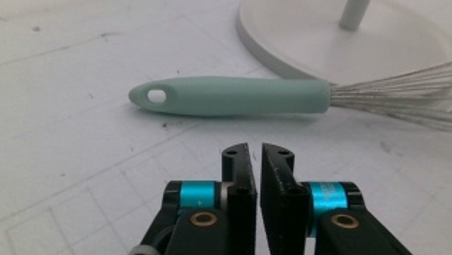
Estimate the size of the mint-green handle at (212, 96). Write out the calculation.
True span: about 12.9 cm
Edges: (129, 96), (329, 96)
Span in pixels = 329 - 129 = 200 px
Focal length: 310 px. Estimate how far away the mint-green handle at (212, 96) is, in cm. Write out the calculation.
Depth = focal length * true span / span in pixels = 310 * 12.9 / 200 = 20.0 cm
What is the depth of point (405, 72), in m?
0.25
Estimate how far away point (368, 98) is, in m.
0.23
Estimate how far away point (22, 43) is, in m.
0.24
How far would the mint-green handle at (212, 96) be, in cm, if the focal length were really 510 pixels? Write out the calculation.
Depth = focal length * true span / span in pixels = 510 * 12.9 / 200 = 32.9 cm
